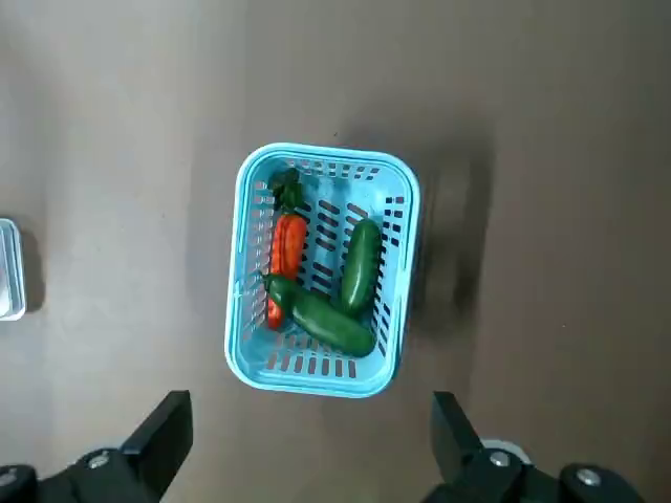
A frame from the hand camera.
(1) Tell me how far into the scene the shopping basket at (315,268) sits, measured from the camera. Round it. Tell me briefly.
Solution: Looks like 60 cm.
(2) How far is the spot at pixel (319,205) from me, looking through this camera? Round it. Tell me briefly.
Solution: About 59 cm.
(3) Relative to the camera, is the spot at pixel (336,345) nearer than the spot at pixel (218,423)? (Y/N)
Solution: Y
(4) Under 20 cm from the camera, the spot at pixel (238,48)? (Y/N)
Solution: N
